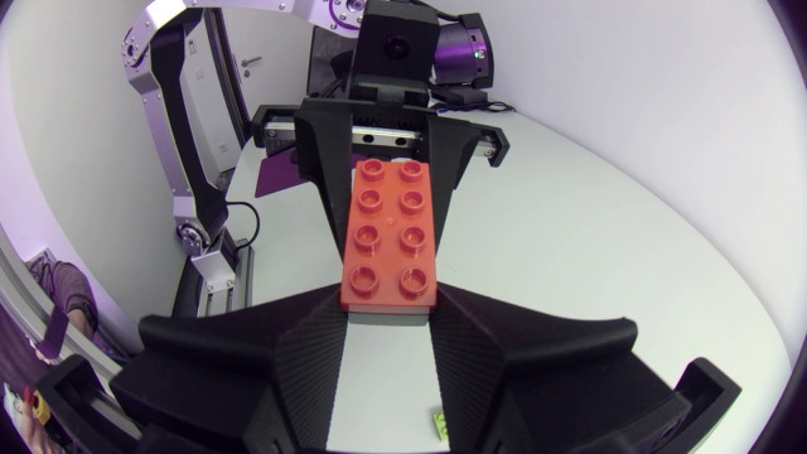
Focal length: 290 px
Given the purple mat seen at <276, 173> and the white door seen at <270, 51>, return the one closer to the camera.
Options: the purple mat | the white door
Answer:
the purple mat
